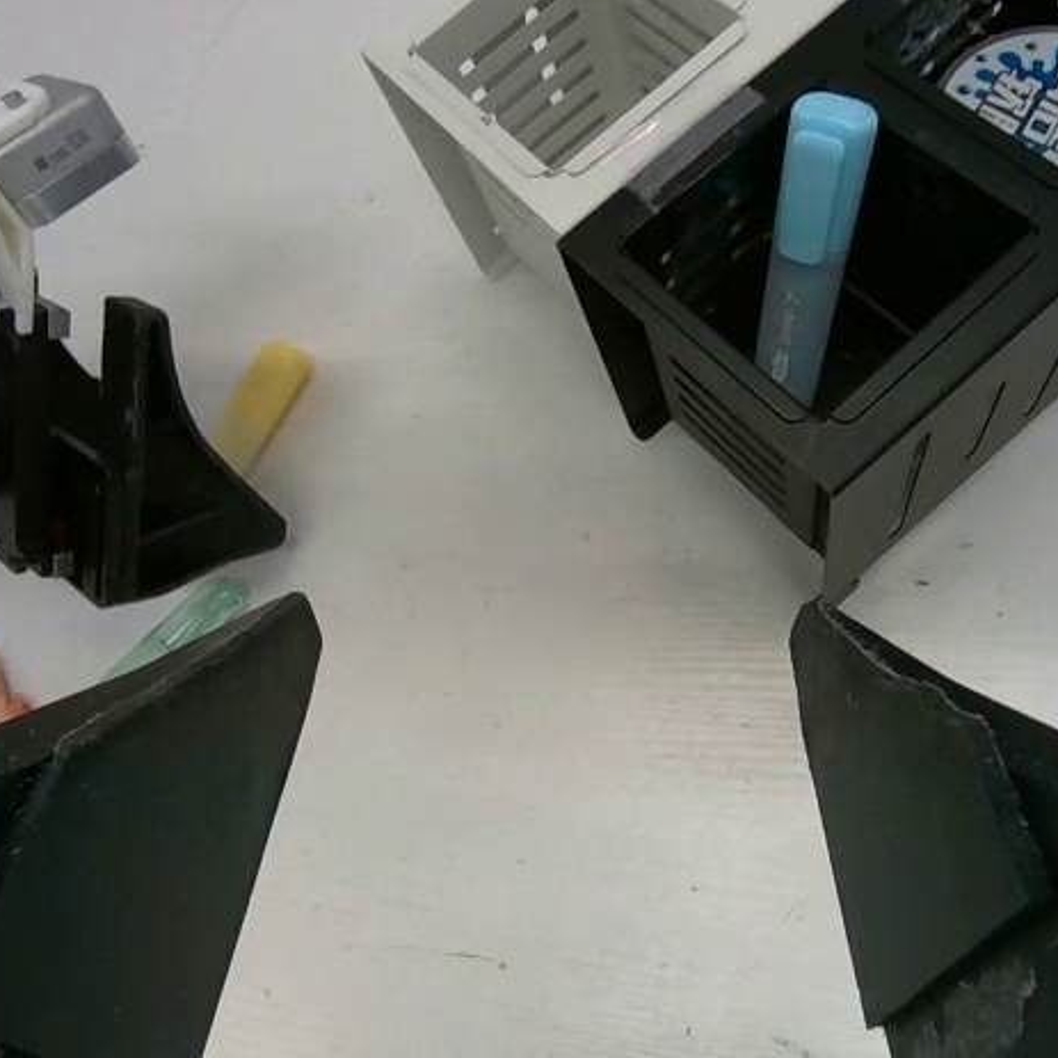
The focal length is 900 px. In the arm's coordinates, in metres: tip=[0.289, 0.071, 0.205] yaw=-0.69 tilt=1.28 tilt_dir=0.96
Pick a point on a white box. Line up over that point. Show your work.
White box: at (547, 76)
Going straight down, the gripper lands at: (692, 761)
Error right in the image ≈ -0.035 m
Error up in the image ≈ 0.236 m
Image right, in the arm's axes = (cos(yaw), sin(yaw)) = (cos(-0.69), sin(-0.69)) = (0.771, -0.637)
Image up, in the arm's axes = (-sin(yaw), cos(yaw)) = (0.637, 0.771)
Move = error right × image right + error up × image up = -0.035 × (0.771, -0.637) + 0.236 × (0.637, 0.771) = (0.123, 0.204) m
Goal = tip + move = (0.289, 0.071) + (0.123, 0.204) = (0.412, 0.275) m
Length of the move = √(0.123² + 0.204²) = 0.238 m
Lined up before moving (within 0.02 m)? 0.238 ≥ 0.02, so no
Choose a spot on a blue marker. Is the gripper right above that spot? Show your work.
Blue marker: at (830, 131)
Going straight down, the gripper lands at: (692, 761)
Error right in the image ≈ 0.058 m
Error up in the image ≈ 0.143 m
Image right, in the arm's axes = (cos(yaw), sin(yaw)) = (cos(-0.69), sin(-0.69)) = (0.771, -0.637)
Image up, in the arm's axes = (-sin(yaw), cos(yaw)) = (0.637, 0.771)
Move = error right × image right + error up × image up = 0.058 × (0.771, -0.637) + 0.143 × (0.637, 0.771) = (0.136, 0.073) m
Goal = tip + move = (0.289, 0.071) + (0.136, 0.073) = (0.425, 0.144) m
Length of the move = √(0.136² + 0.073²) = 0.154 m
Lined up (within 0.02 m)? 0.154 ≥ 0.02, so no
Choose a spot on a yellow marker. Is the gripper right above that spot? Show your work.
Yellow marker: at (261, 401)
Going straight down, the gripper lands at: (692, 761)
Error right in the image ≈ -0.183 m
Error up in the image ≈ 0.155 m
Image right, in the arm's axes = (cos(yaw), sin(yaw)) = (cos(-0.69), sin(-0.69)) = (0.771, -0.637)
Image up, in the arm's axes = (-sin(yaw), cos(yaw)) = (0.637, 0.771)
Move = error right × image right + error up × image up = -0.183 × (0.771, -0.637) + 0.155 × (0.637, 0.771) = (-0.042, 0.236) m
Goal = tip + move = (0.289, 0.071) + (-0.042, 0.236) = (0.247, 0.307) m
Length of the move = √((-0.042)² + 0.236²) = 0.240 m
Lined up (within 0.02 m)? 0.240 ≥ 0.02, so no
